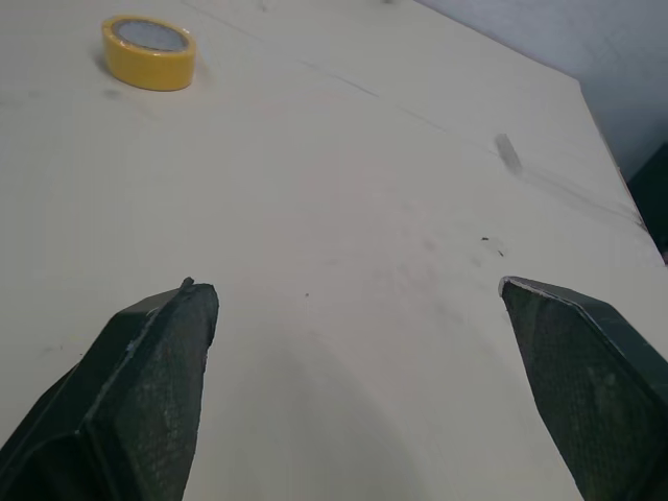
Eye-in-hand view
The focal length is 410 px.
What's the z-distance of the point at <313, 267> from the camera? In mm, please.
That's 170 mm.
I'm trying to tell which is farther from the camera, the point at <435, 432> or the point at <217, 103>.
The point at <217, 103>, it's more distant.
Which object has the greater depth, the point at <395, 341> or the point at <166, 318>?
It's the point at <395, 341>.
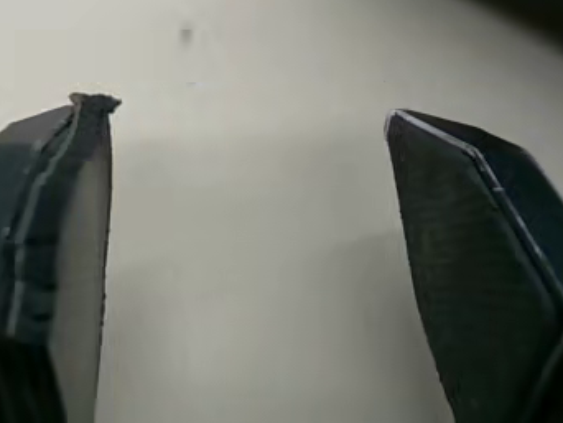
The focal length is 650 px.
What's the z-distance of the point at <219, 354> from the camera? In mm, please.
That's 104 mm.
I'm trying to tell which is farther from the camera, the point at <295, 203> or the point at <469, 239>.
The point at <295, 203>, it's more distant.
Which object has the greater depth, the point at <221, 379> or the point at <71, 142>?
It's the point at <221, 379>.
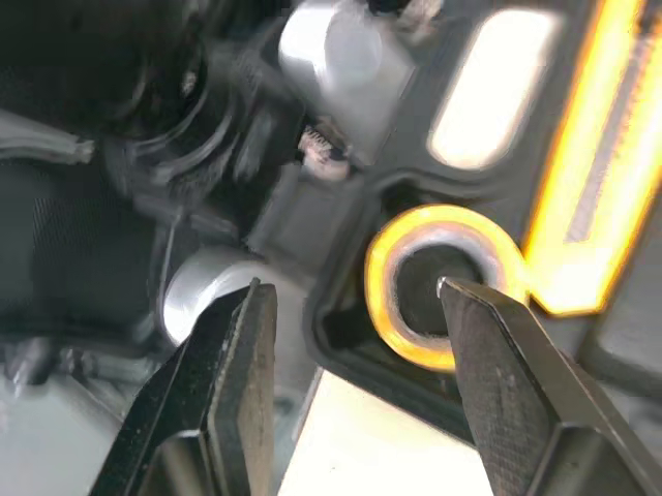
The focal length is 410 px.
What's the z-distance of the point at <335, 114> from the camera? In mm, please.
That's 346 mm.
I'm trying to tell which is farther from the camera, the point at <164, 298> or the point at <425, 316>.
The point at <164, 298>, it's more distant.
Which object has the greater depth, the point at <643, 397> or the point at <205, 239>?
It's the point at <205, 239>.
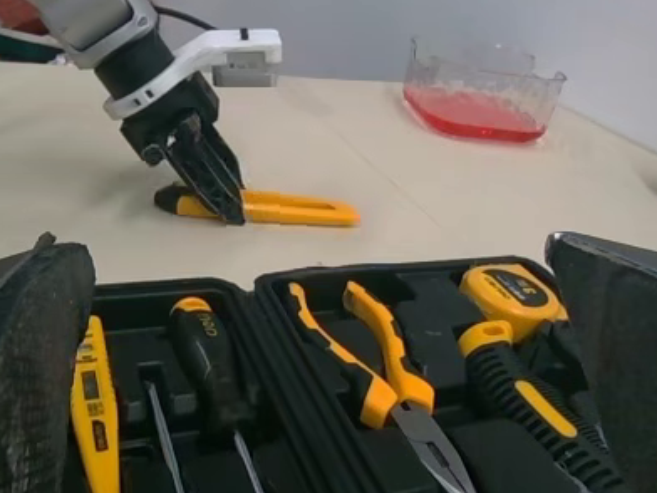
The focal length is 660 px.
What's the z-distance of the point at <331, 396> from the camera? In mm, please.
That's 277 mm.
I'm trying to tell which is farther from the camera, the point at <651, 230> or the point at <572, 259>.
The point at <651, 230>, it's more distant.
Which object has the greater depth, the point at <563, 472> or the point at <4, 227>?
It's the point at <4, 227>.
